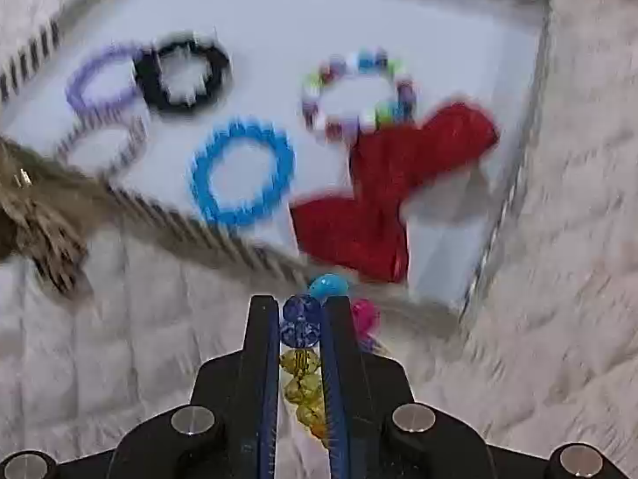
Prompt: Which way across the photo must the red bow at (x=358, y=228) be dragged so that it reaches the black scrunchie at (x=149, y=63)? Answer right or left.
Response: left

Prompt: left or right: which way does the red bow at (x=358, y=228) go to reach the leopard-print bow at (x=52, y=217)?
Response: left

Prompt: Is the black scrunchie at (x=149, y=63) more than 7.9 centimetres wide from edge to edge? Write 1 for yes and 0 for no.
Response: 0

